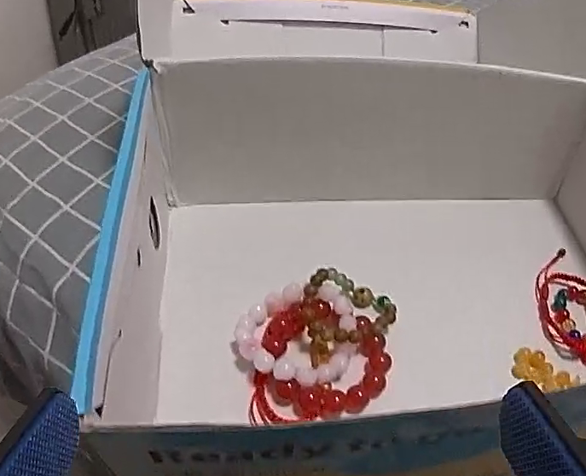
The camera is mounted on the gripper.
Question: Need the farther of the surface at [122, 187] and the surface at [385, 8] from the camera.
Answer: The surface at [385, 8]

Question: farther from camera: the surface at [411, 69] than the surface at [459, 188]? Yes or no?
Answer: No

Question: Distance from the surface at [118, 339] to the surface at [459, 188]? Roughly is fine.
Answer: About 12 inches

